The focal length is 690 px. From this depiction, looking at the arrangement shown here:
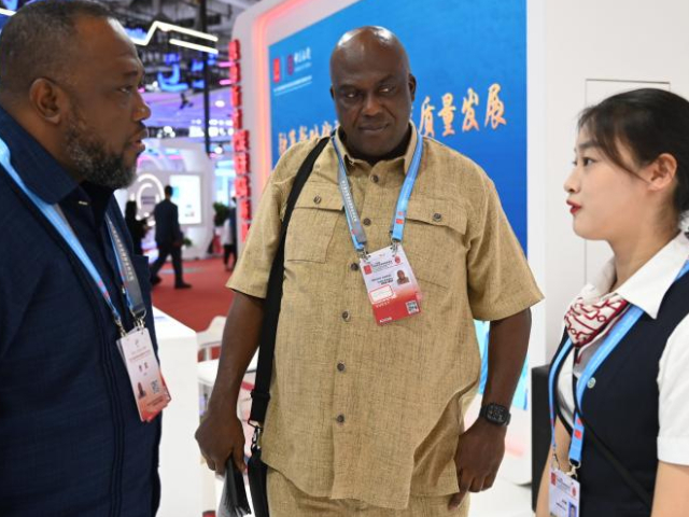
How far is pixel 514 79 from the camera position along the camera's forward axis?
3456 mm

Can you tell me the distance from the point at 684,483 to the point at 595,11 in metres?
2.61

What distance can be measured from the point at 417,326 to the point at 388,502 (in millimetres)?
393

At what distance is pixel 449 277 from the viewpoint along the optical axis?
5.26ft

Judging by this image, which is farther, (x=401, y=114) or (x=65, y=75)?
(x=401, y=114)

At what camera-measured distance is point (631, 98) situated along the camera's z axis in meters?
1.29

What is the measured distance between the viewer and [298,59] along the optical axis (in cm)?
600

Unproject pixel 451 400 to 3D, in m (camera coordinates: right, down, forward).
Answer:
(0.25, 0.33, 1.61)

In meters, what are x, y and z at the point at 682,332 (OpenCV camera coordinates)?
(0.56, 0.12, 1.15)

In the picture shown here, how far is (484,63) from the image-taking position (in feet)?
12.2

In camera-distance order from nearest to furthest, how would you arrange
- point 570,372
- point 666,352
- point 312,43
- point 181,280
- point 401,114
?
point 666,352, point 570,372, point 401,114, point 312,43, point 181,280

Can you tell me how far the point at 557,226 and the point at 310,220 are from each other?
1.89m

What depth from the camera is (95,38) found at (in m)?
1.24

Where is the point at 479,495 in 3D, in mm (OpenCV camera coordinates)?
(662, 1164, 3413)

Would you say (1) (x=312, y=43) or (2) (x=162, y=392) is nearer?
(2) (x=162, y=392)

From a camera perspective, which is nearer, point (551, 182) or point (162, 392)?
point (162, 392)

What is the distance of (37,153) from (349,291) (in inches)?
28.5

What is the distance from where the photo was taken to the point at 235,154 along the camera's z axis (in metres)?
7.19

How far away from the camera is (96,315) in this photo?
1187 mm

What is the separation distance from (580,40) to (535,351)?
1453mm

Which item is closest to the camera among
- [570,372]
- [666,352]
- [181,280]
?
[666,352]

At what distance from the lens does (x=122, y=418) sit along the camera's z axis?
1.23 m

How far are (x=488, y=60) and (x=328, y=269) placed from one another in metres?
2.45
